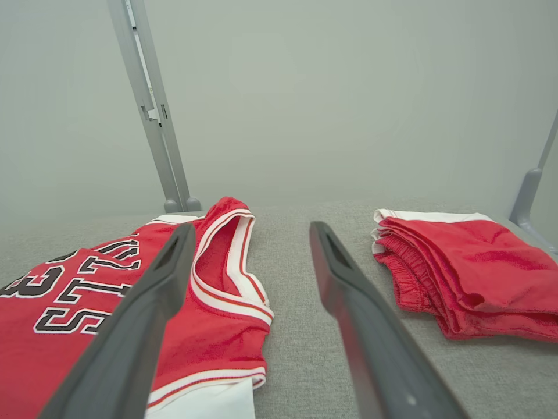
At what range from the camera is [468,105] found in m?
0.745

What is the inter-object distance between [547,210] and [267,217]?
0.921m

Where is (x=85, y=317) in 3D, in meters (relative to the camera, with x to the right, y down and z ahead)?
(-0.179, 0.101, 0.242)

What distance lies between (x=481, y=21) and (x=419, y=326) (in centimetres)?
72.3

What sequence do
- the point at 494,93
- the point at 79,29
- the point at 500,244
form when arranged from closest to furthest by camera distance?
the point at 500,244
the point at 79,29
the point at 494,93

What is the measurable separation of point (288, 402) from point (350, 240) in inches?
8.41

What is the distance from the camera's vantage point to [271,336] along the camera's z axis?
0.836 ft

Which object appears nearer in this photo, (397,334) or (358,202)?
(397,334)

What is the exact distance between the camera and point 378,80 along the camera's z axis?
0.698 metres

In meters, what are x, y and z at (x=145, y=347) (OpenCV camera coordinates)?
(-0.031, 0.032, 0.062)

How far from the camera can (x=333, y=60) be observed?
669 millimetres

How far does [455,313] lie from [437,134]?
66.1 centimetres

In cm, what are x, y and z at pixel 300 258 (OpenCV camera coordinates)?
(2.4, 5.9, 34.7)

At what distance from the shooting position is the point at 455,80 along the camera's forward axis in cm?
71.3

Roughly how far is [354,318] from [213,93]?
2.312 feet

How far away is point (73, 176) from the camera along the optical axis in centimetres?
75.7

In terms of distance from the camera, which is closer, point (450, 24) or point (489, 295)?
point (489, 295)

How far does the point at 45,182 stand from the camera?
0.759 meters

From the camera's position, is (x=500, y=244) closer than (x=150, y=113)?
Yes

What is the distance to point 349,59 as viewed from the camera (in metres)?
0.671

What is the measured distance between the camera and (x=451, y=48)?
67.8 centimetres

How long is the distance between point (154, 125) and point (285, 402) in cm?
69.9

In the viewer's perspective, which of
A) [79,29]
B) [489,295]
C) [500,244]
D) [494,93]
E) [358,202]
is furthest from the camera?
[494,93]
